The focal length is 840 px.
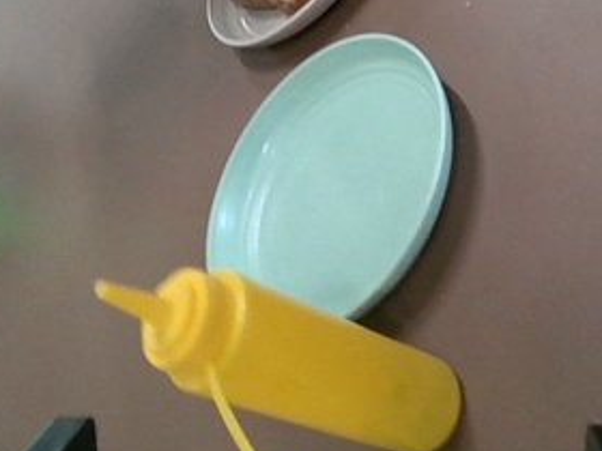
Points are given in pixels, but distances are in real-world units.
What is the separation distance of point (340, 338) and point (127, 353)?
335 mm

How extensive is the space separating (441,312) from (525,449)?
0.09 m

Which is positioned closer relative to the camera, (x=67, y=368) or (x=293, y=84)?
(x=293, y=84)

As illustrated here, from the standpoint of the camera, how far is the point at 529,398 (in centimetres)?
36.6

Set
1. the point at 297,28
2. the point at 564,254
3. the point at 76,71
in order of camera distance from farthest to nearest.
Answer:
the point at 76,71 > the point at 297,28 > the point at 564,254

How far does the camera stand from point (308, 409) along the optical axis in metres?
0.32

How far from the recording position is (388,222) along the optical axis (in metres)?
0.47

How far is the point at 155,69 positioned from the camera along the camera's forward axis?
786mm

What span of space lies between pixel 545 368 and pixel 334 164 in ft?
0.68

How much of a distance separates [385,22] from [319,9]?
0.213ft

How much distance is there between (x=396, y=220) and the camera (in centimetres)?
45.9

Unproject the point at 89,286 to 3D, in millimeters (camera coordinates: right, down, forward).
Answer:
(-171, 48, 715)

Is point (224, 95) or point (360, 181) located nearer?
point (360, 181)

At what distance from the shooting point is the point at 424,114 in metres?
0.47

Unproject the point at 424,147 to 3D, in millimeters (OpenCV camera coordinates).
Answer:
(70, -44, 463)

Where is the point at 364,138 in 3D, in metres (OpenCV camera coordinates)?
(0.040, -0.054, 0.510)

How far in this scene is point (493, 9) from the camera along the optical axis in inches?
18.73

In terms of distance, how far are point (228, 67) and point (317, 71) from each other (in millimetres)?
154

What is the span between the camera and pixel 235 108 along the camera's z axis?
0.65m

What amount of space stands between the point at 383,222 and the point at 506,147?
0.269 feet

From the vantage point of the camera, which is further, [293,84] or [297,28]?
[297,28]

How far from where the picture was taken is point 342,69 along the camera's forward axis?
21.15 inches

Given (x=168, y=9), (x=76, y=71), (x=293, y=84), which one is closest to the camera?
(x=293, y=84)
